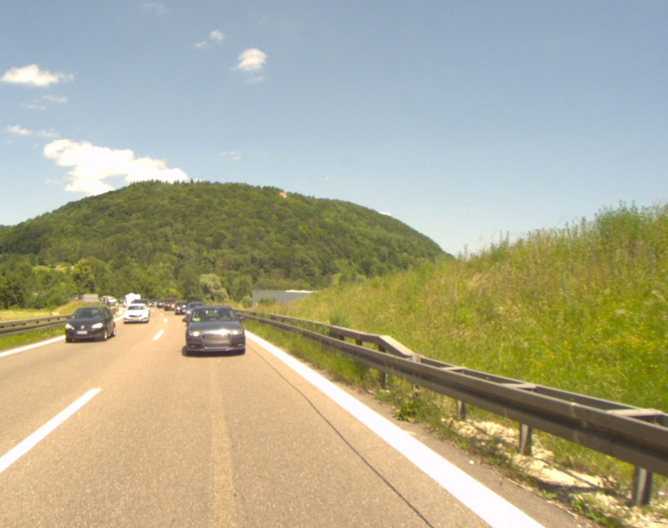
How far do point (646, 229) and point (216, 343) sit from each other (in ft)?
35.5

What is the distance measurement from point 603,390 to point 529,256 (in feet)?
27.1

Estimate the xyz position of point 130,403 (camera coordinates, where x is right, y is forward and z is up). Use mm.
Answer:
(-3383, 7497, -2296)

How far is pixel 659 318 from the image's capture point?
412 inches

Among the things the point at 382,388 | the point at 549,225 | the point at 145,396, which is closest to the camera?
the point at 145,396

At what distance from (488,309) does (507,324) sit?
5.30 ft

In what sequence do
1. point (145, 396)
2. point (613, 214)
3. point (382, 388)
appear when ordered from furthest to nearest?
1. point (613, 214)
2. point (382, 388)
3. point (145, 396)

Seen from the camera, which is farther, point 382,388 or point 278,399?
point 382,388

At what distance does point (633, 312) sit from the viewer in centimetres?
1051

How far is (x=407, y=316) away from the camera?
16314mm

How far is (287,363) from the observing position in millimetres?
12474

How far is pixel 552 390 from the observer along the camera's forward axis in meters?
7.32

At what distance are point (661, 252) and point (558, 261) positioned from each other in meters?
2.34

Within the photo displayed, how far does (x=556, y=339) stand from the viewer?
437 inches

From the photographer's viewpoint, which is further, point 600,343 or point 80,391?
point 600,343

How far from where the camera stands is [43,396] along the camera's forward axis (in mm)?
8001

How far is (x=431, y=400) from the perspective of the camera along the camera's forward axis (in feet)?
20.2

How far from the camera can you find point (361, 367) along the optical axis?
9019mm

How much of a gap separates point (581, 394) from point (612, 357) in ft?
5.56

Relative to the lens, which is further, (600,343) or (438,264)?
(438,264)

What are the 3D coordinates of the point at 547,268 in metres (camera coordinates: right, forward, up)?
(5.37, 15.12, -0.19)

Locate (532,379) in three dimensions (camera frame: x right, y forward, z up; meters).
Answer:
(3.02, 8.90, -1.90)

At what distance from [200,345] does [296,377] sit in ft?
11.9
